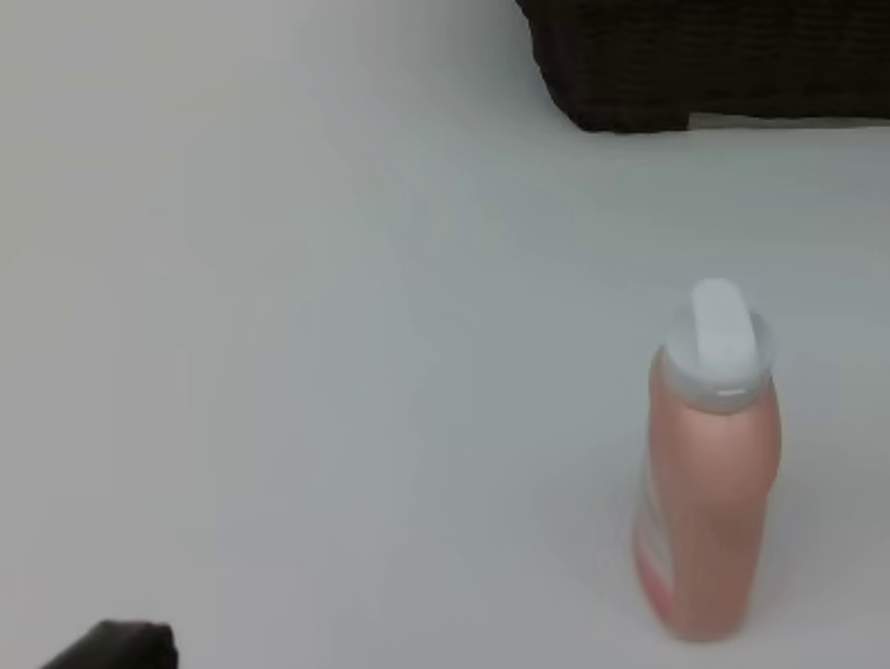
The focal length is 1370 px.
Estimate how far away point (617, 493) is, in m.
0.435
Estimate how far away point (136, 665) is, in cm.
11.0
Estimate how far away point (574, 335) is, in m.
0.475
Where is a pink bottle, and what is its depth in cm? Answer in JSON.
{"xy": [710, 471], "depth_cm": 34.1}
